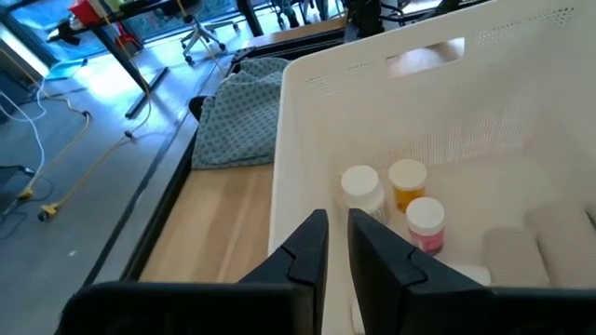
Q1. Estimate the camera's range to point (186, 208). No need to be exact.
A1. That's 0.55 meters.

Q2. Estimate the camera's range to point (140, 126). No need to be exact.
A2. That's 2.63 meters.

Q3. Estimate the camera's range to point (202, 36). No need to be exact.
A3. That's 3.22 meters.

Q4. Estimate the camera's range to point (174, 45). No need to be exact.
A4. That's 3.59 meters.

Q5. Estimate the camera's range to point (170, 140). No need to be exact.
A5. That's 2.35 meters.

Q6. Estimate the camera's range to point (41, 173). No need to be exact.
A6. That's 2.59 meters.

